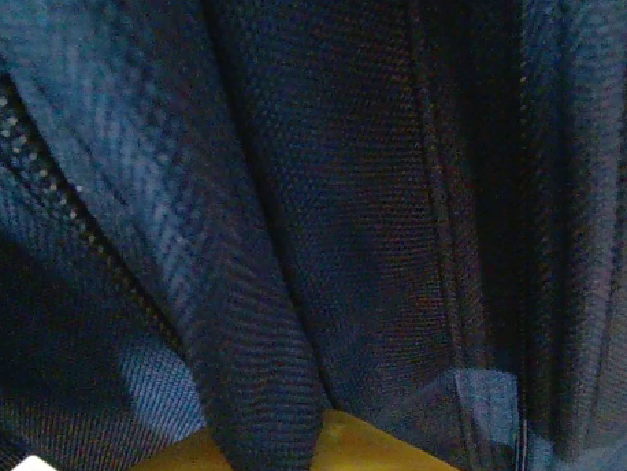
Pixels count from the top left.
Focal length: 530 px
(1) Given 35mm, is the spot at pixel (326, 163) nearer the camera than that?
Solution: No.
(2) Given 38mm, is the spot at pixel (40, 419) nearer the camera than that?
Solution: No.
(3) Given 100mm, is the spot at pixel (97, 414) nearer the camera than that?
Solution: Yes.
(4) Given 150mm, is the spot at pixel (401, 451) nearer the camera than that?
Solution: Yes.
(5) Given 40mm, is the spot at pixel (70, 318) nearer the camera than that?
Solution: No.
